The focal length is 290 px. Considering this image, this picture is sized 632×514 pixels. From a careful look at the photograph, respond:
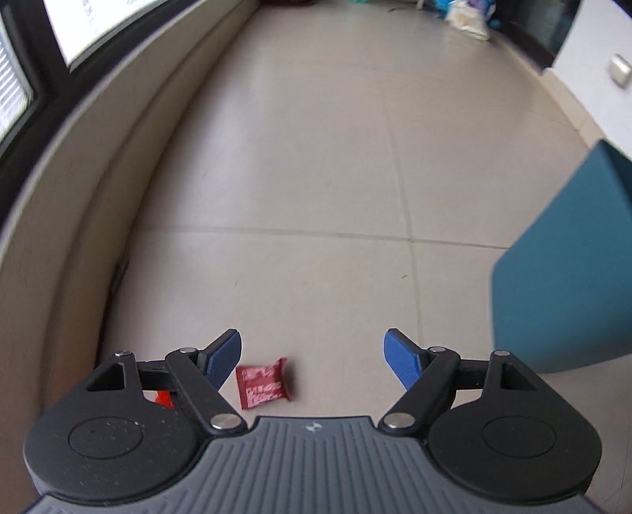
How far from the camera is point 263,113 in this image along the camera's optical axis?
0.575m

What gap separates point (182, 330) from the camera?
0.370 meters

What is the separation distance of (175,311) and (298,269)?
0.187 metres

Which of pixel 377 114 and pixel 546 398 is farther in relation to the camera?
pixel 377 114

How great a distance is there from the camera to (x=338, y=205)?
472 millimetres

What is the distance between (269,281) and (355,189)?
0.706 ft

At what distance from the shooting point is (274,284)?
1.337 feet

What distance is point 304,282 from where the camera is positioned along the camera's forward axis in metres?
0.410

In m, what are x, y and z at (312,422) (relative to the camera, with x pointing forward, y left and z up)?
(0.061, 0.001, -0.036)

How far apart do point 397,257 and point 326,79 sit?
1.730ft

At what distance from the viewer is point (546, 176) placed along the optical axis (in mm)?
557

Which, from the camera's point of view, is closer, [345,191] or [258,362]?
[258,362]

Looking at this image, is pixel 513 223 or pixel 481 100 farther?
pixel 481 100

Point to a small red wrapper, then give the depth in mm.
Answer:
(262,382), 337 mm

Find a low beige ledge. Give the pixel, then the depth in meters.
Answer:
(91,189), 0.339 meters

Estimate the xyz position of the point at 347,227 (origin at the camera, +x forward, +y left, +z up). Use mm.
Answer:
(454, -49, 57)

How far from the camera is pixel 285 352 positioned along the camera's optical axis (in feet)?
1.199

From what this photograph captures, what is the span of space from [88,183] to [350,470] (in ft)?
1.556

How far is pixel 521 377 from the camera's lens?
0.073m

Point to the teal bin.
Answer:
[569, 272]
